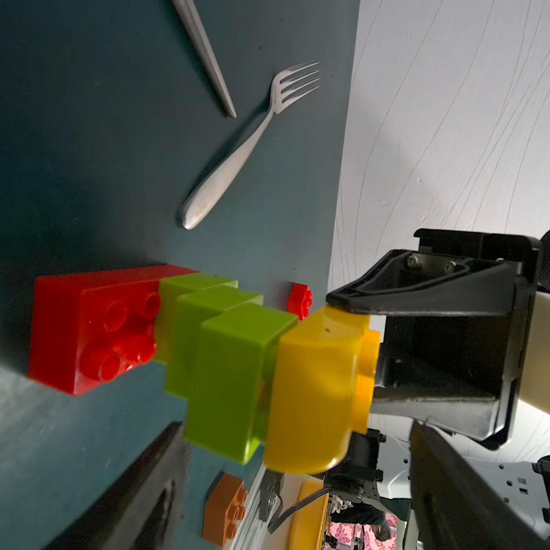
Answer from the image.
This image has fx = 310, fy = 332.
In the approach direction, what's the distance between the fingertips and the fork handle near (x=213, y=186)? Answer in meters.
roughly 0.11m
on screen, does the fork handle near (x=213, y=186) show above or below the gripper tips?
above
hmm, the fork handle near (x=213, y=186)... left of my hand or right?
left
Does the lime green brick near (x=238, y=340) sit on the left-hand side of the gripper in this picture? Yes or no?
yes
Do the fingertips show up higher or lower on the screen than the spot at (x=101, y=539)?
higher
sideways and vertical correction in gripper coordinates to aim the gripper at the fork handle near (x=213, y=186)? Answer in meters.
left by 0.05m and up by 0.05m
